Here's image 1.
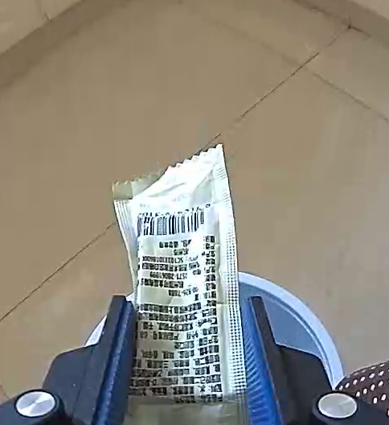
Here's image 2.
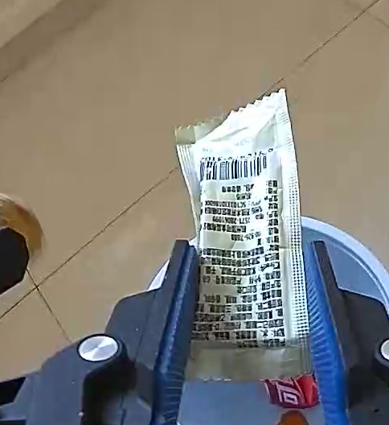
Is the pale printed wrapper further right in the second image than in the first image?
yes
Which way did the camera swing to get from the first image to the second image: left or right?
left
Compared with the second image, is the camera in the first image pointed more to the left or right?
right
